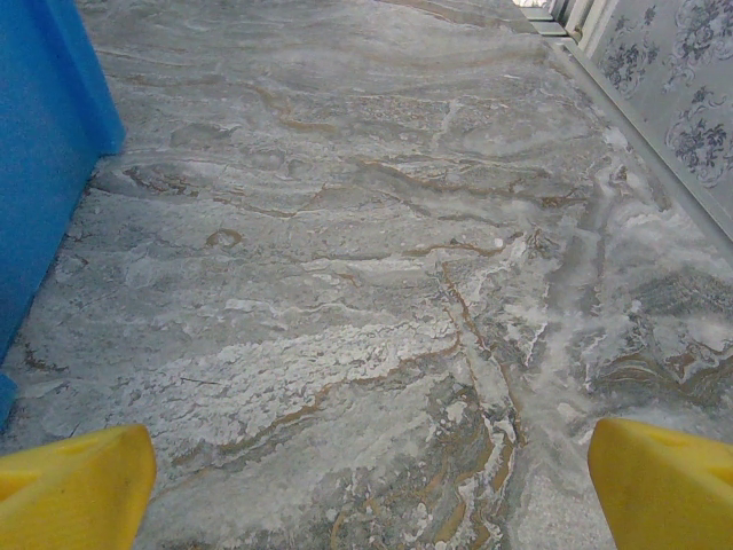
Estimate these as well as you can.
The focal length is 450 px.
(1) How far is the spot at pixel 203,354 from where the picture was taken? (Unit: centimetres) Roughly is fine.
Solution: 16cm
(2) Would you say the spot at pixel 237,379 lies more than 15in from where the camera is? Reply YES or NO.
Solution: NO
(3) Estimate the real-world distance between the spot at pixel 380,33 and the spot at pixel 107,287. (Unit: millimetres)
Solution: 260mm
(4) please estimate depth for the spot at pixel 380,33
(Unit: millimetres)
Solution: 325mm
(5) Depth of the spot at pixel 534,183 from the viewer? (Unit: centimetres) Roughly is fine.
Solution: 23cm
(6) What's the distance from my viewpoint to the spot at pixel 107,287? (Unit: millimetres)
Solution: 177mm
